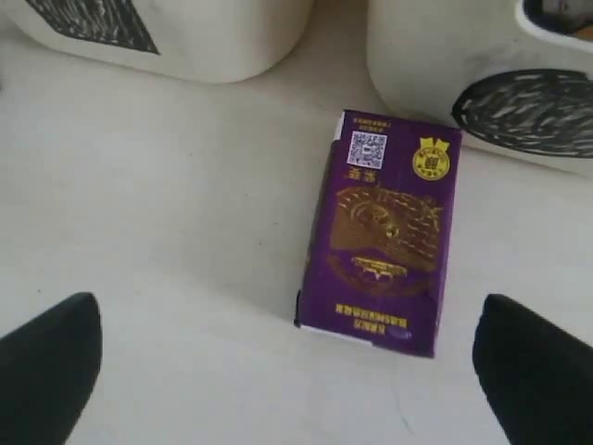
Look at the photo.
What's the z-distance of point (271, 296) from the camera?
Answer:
0.195 m
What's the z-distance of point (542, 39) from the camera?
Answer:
0.121 m
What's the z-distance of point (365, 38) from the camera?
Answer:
0.224 m
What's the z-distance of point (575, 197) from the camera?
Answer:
0.198 m
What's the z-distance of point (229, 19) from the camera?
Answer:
0.172 m
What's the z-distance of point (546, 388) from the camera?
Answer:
0.092 m
